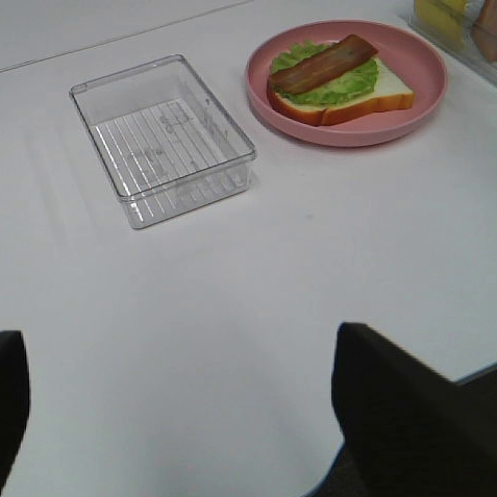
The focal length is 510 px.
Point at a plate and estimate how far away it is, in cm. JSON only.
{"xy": [406, 54], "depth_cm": 58.7}
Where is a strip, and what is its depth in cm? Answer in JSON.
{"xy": [353, 51], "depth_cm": 57.2}
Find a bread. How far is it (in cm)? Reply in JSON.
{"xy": [391, 94], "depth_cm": 53.4}
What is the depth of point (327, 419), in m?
0.350
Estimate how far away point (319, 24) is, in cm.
62.3
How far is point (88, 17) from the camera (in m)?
0.753
